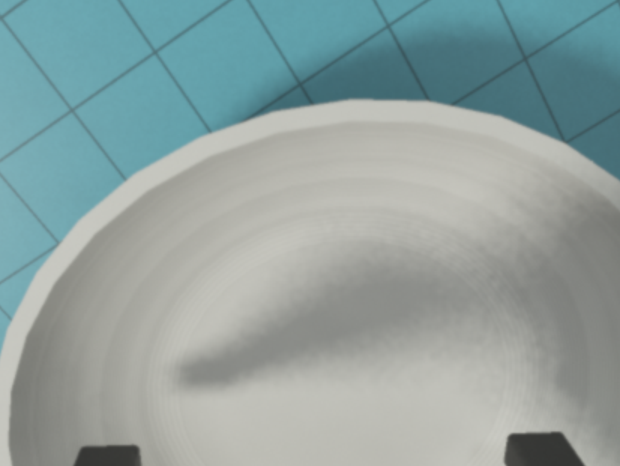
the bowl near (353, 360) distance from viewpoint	5.1 inches.
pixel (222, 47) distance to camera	4.4 inches.
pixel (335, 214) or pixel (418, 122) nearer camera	Pixel (418, 122).
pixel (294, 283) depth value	4.8 inches.
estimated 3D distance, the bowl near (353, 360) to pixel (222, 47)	2.6 inches.
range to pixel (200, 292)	4.7 inches.
